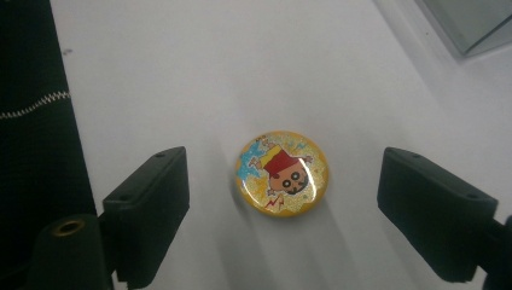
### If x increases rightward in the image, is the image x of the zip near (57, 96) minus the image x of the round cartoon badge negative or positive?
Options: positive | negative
negative

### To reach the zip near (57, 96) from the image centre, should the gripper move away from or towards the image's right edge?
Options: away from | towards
away from

